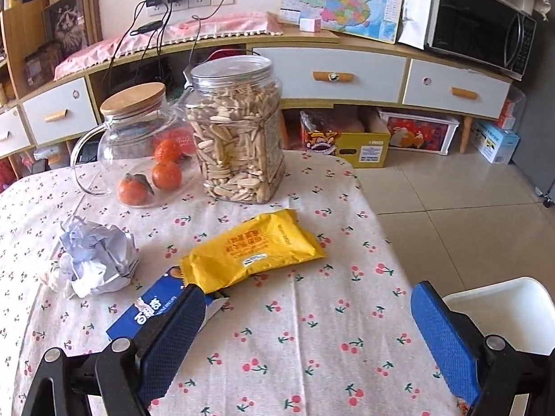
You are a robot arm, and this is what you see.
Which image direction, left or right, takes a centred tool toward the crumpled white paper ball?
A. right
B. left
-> B. left
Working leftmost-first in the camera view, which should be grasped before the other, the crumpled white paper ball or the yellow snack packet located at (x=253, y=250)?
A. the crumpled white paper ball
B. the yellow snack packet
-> A. the crumpled white paper ball
